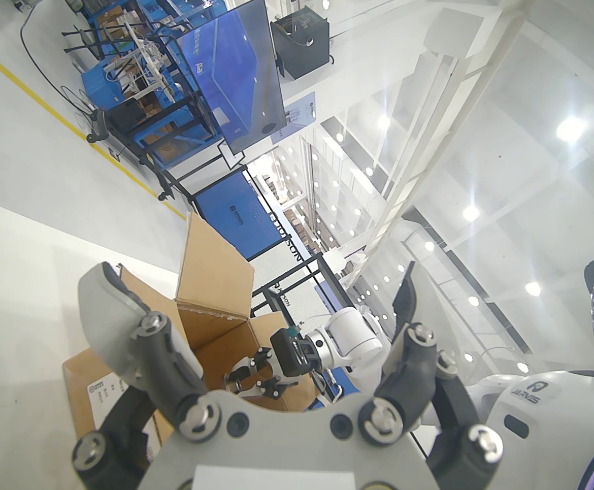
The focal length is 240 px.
What distance is the brown cardboard box at pixel [213, 271] from the camera at (feet)? Answer in JSON. Answer: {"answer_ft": 1.2}
Please tell me the depth of pixel [532, 95] as seen from the camera. I need it in feet. Answer in JSON. Answer: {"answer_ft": 9.1}
how far pixel [532, 95] from pixel [48, 474]
I need it in feet. Answer in JSON. Answer: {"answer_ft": 14.8}
how far apart pixel [302, 98] and the brown cardboard box at pixel [213, 271]
I need it in feet. Answer in JSON. Answer: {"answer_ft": 11.4}
What is the true 3D distance from pixel [146, 168] to pixel [277, 369] (feet)? Answer in JSON. Answer: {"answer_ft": 10.7}
I'm trying to figure out if pixel [277, 369] or pixel [146, 168] is closer to the camera. Which? Answer in JSON. Answer: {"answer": "pixel [277, 369]"}
Which is closer: pixel [48, 474], pixel [473, 139]? Answer in JSON. Answer: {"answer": "pixel [48, 474]"}
What distance separates pixel [164, 48] from the camera (feet)? Answer in JSON. Answer: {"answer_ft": 8.6}
